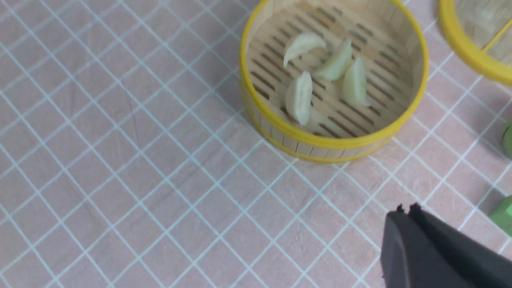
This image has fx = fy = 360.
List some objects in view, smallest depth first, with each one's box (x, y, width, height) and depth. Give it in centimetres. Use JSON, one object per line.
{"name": "white dumpling", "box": [285, 72, 28, 54], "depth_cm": 42.0}
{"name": "white dumpling", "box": [283, 32, 44, 36], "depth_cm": 45.0}
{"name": "round bamboo steamer basket", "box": [240, 0, 189, 162], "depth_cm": 47.1}
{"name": "yellow round steamer lid", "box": [438, 0, 74, 86], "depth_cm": 48.4}

